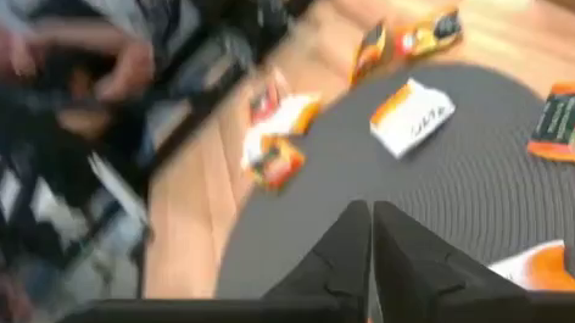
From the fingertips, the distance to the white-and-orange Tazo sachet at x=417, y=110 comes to 26.3 centimeters.
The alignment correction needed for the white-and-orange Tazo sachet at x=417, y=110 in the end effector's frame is 6.4 centimeters to the right and 3.7 centimeters down.
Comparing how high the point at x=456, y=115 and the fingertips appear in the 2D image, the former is higher.
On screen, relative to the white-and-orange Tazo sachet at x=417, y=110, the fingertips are lower.
